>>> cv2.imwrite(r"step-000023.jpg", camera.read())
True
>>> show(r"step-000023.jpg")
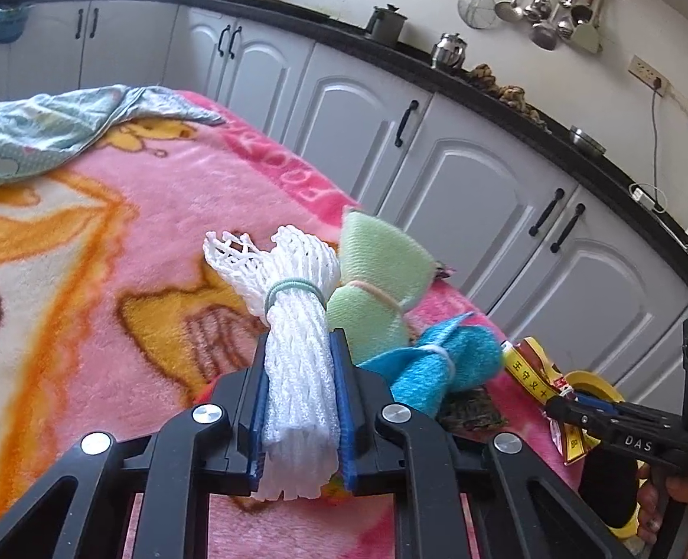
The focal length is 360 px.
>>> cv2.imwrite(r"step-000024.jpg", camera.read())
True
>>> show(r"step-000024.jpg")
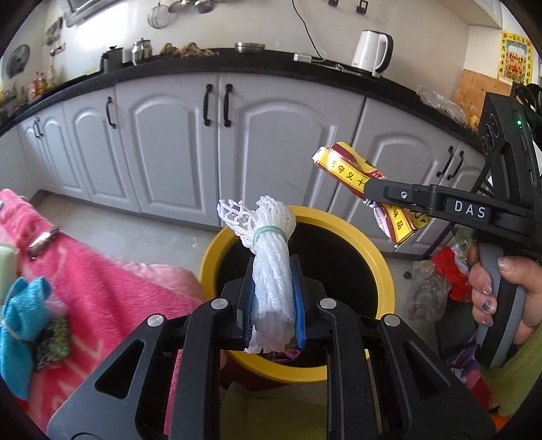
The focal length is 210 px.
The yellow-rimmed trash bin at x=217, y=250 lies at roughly 277 millimeters from the camera.
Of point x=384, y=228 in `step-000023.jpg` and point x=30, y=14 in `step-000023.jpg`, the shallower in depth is point x=384, y=228 in `step-000023.jpg`.
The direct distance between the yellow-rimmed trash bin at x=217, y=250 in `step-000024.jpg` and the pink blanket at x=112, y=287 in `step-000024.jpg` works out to 151 millimeters.
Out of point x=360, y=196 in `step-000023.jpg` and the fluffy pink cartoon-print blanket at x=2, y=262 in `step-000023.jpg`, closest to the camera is the fluffy pink cartoon-print blanket at x=2, y=262 in `step-000023.jpg`.
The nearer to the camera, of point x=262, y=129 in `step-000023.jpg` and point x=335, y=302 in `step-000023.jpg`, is point x=335, y=302 in `step-000023.jpg`.
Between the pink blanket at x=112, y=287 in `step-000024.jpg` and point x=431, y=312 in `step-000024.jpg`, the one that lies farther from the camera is point x=431, y=312 in `step-000024.jpg`.
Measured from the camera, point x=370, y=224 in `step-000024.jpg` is 751 millimeters away.
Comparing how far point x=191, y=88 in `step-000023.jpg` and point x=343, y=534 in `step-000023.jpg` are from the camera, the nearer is point x=343, y=534 in `step-000023.jpg`.
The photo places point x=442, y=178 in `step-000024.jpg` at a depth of 559 millimeters.
